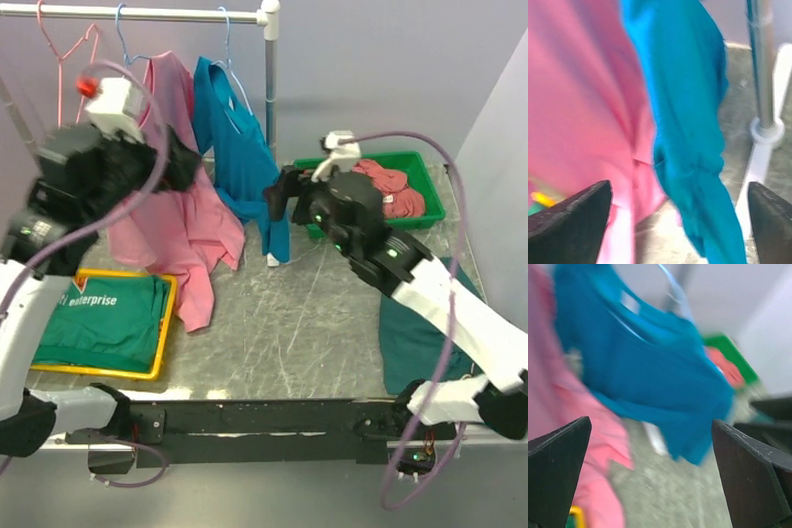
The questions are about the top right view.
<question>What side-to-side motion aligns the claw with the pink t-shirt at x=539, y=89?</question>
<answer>0.186 metres left</answer>
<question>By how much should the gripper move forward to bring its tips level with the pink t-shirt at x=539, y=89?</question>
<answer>0.209 metres</answer>
